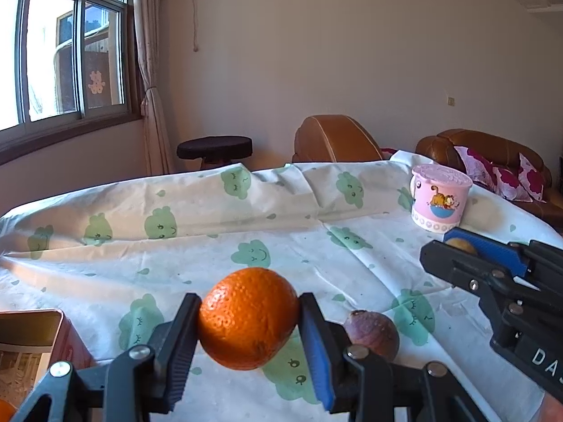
Which direction should the big orange at pixel (249,319) be nudged, right or left, to bring it sideways toward the dark purple fruit at pixel (371,334) in the picture?
Right.
From the camera's view, the space between the big orange at pixel (249,319) and the dark purple fruit at pixel (371,334) lies on which side of the big orange at pixel (249,319), left or right?
Right.
Would an on-camera flash light the big orange at pixel (249,319) more strongly than the dark purple fruit at pixel (371,334)?
Yes.
